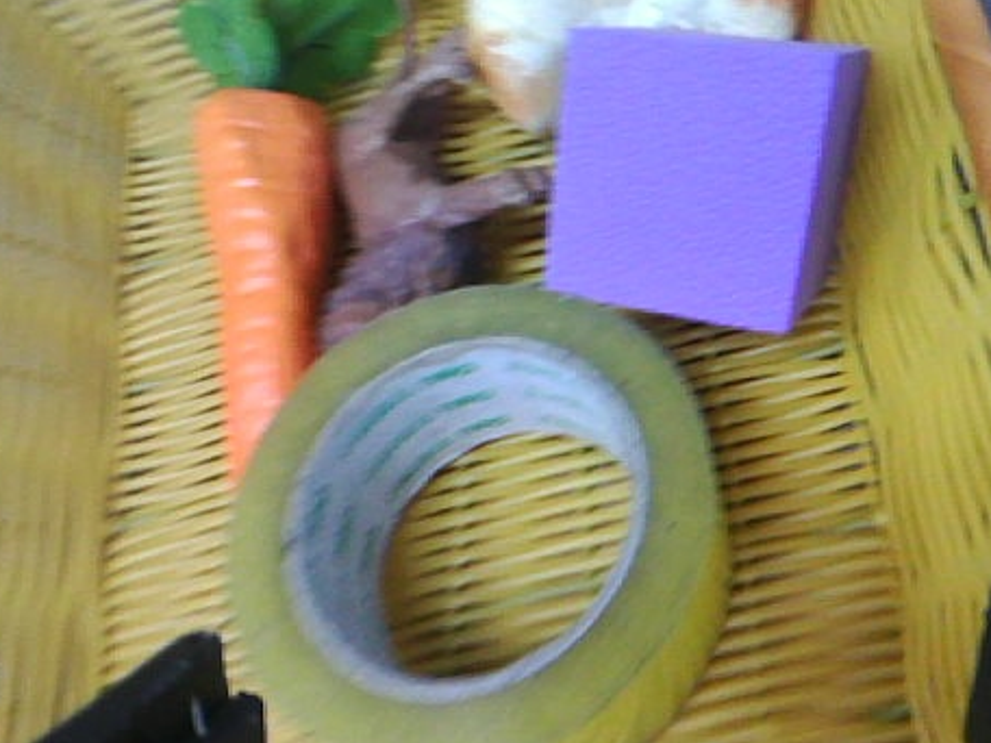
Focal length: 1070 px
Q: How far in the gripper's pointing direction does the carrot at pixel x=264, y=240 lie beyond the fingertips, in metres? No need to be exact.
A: 0.20 metres
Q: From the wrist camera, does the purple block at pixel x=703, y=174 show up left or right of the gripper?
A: right
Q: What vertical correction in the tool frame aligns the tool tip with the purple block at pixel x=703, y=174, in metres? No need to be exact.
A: 0.04 metres up
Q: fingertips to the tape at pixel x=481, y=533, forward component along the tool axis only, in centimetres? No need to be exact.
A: 16 centimetres
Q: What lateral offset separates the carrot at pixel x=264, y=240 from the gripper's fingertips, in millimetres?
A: 94 millimetres to the left
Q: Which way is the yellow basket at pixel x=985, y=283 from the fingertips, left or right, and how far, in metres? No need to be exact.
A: 0.08 metres to the right
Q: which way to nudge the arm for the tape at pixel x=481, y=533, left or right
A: left
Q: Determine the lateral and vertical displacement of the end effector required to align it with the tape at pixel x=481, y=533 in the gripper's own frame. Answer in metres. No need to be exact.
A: 0.03 metres to the left and 0.06 metres down
